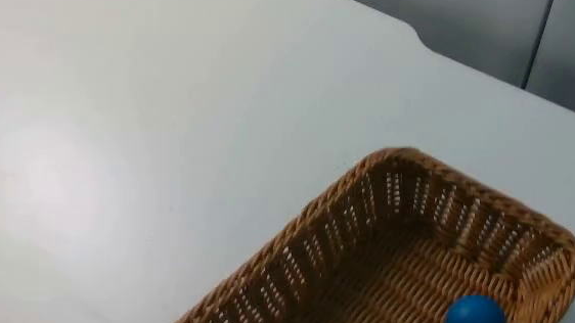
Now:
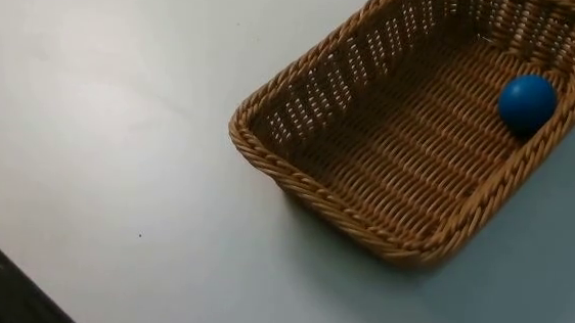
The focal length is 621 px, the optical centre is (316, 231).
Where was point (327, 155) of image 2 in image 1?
out of view
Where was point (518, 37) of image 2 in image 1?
[464, 235]
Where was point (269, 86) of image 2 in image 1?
[193, 313]
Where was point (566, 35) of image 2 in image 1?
[514, 241]
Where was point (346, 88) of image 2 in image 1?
[282, 299]
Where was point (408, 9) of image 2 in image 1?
[349, 208]
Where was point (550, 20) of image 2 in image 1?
[498, 225]
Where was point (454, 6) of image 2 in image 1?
[398, 199]
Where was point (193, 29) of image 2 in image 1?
[122, 215]
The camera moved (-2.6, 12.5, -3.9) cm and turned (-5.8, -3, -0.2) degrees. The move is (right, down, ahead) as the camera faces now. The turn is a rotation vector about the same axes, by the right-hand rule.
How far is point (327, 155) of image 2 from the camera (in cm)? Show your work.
Same point in image 1: out of view, so can't triangulate
Estimated depth ≈ 50.8 cm
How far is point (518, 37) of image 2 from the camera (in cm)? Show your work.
Same point in image 1: (464, 235)
Lens distortion: small
Corrected for the turn = (464, 235) rotated by (5.8, 3, 0.2) degrees = (500, 172)
Disparity in y = 172 - 37 = 135 px
Pixels from centre = 172 - 231 = -59 px
Depth = (focal length × move down - pixels from centre × move ahead) / disparity = (621 × 12.5 - (-59) × (-3.9)) / 135 = (7762.5 - 230.1) / 135 = 7532.4 / 135 = 55.8 cm
